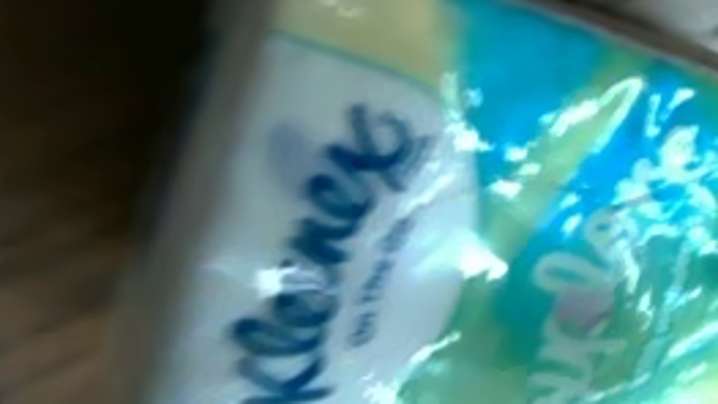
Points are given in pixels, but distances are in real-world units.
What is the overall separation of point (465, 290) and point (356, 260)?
0.012 metres

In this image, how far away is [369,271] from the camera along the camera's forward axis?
0.269ft

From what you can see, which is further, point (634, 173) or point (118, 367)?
point (118, 367)

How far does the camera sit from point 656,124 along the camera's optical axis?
84mm

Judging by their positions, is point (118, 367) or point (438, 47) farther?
point (118, 367)

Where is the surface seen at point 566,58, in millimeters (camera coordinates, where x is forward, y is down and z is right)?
(79, -13, 19)

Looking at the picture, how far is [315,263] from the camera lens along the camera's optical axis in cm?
8.1

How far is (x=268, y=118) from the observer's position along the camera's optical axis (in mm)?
75

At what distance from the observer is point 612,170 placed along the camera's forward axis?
0.085 meters

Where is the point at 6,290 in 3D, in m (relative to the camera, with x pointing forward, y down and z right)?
(0.103, 0.010, -0.037)

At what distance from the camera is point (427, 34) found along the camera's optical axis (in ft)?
0.246

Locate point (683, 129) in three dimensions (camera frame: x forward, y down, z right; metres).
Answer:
(0.085, -0.007, 0.033)

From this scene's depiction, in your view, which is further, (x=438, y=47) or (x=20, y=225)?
(x=20, y=225)

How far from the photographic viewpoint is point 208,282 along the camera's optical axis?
79mm

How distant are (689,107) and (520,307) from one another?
0.026m

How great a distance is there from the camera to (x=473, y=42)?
0.250 feet

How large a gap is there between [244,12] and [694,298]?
0.188 ft

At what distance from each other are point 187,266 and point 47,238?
0.094 feet

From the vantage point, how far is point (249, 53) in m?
0.074

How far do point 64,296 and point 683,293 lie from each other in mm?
69

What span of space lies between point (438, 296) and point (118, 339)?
0.142ft
